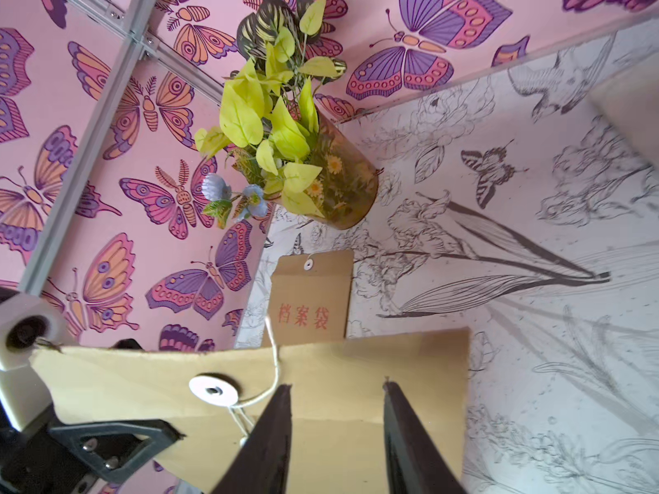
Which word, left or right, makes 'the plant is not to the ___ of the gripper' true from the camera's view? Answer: right
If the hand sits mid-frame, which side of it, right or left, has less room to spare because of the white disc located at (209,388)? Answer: left
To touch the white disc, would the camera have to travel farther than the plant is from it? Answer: no
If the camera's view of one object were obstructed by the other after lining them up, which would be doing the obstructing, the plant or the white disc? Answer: the white disc
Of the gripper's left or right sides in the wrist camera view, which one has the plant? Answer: left
